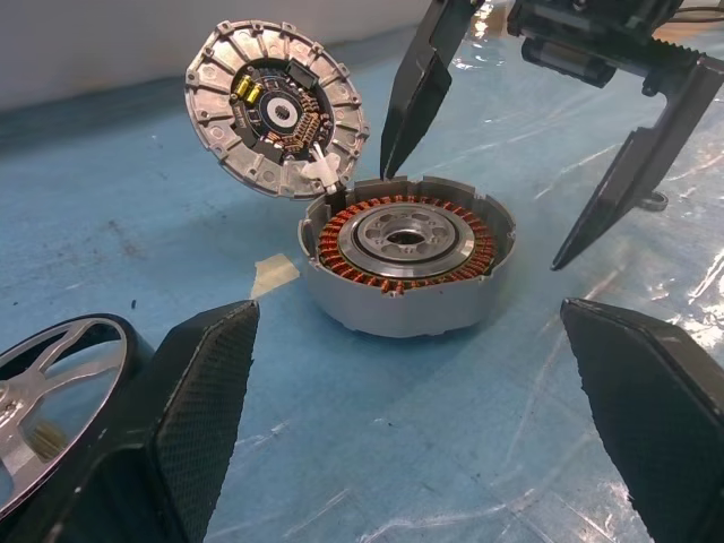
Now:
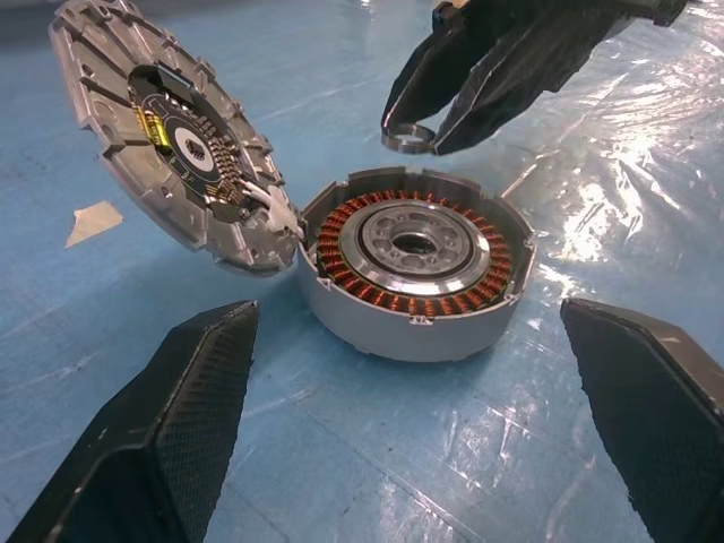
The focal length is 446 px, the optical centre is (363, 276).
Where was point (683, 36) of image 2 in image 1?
out of view
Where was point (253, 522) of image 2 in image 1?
out of view
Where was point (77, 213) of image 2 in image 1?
[257, 264]
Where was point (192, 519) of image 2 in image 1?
on the gripper
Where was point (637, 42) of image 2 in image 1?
out of view
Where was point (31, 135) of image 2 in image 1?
[211, 185]
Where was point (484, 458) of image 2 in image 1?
out of view
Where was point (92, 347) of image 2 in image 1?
[284, 411]
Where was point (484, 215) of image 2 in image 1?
moved
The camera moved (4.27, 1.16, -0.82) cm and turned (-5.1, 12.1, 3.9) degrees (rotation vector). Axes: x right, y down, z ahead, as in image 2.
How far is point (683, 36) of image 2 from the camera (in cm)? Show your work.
In image 1: out of view, so can't triangulate
Estimated depth ≈ 54.6 cm
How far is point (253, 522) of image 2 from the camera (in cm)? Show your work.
In image 1: out of view, so can't triangulate
Estimated depth ≈ 12.5 cm
